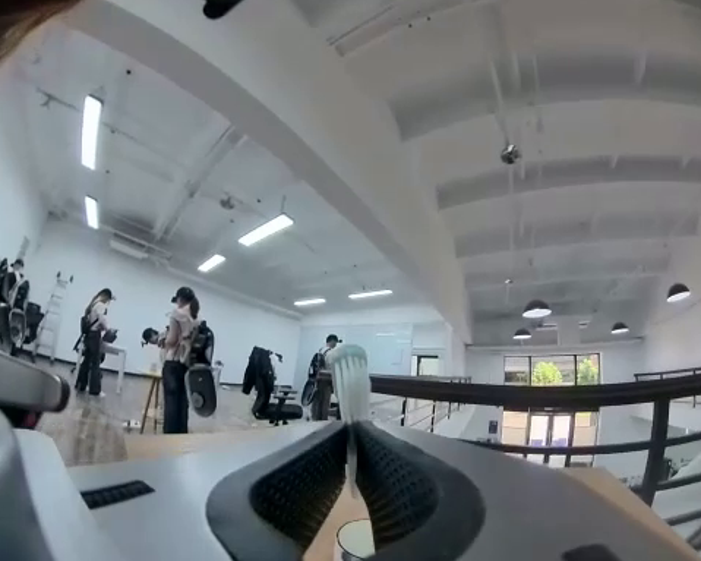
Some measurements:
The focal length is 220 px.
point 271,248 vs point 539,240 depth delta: 1.8 m
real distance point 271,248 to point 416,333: 4.8 m
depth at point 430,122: 2.4 m
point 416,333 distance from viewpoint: 6.4 m
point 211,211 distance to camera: 4.2 m
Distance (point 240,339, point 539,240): 8.5 m
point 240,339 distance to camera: 6.6 m
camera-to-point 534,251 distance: 4.1 m
